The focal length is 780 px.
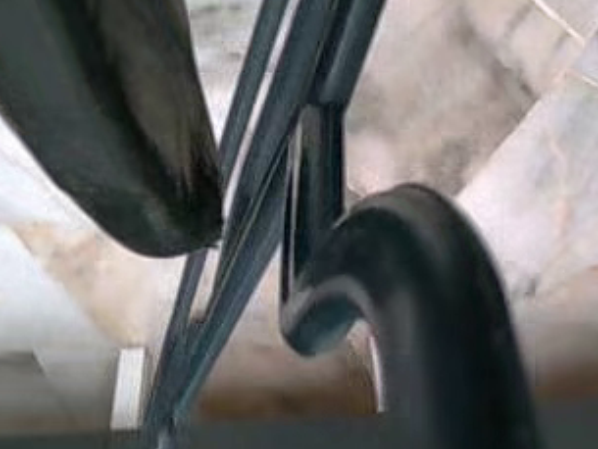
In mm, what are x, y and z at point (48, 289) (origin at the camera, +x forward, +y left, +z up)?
(1186, 354, -95)

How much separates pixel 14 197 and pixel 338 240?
1061 mm

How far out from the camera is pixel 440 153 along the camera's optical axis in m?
1.049

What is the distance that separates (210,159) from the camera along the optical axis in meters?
0.097

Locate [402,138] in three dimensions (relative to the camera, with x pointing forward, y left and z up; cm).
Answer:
(102.8, -13.7, 11.1)

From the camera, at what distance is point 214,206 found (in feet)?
0.318

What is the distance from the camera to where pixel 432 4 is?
0.905m

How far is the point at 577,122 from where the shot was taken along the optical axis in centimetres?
102.4

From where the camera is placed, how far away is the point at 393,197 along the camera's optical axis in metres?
0.069

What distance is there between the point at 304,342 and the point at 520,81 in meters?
0.955

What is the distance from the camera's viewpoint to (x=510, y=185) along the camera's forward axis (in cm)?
109.5

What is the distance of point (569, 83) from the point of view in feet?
3.221

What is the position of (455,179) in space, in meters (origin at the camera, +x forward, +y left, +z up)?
(1.083, -0.219, 0.063)

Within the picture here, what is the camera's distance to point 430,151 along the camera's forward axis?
1.045 m

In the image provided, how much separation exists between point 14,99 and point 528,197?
3.606 feet
